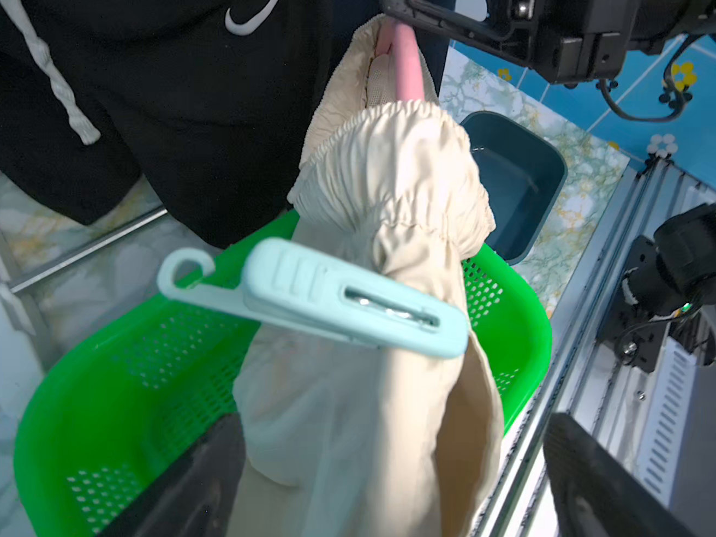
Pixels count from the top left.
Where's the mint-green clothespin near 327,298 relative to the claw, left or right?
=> left
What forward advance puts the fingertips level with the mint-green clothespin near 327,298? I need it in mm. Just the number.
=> 8
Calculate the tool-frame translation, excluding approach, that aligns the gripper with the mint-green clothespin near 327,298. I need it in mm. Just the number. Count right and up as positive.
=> [-14, 35]
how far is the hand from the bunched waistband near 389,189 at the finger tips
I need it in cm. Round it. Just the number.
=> 6
